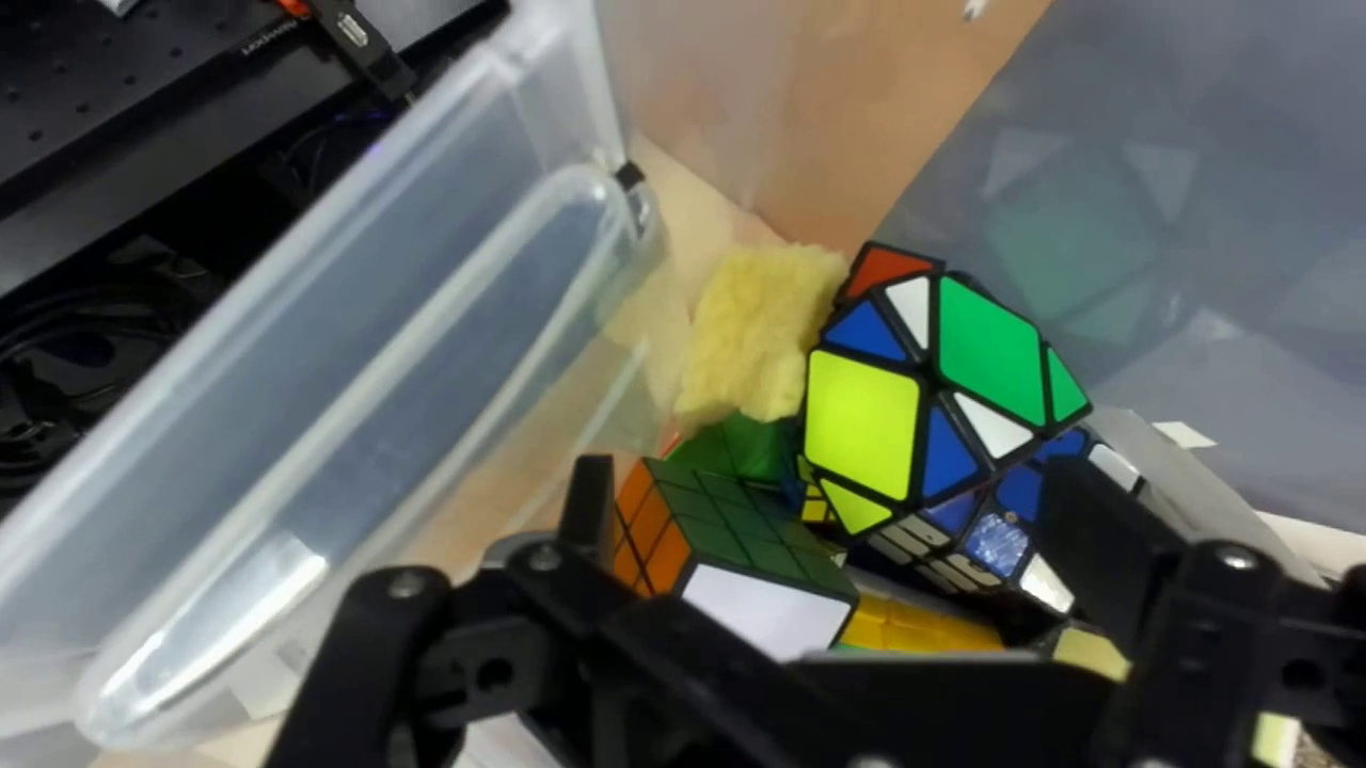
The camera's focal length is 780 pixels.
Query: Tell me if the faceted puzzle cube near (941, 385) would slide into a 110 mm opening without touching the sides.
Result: Yes
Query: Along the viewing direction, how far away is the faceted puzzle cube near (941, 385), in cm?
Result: Somewhere near 19.0 cm.
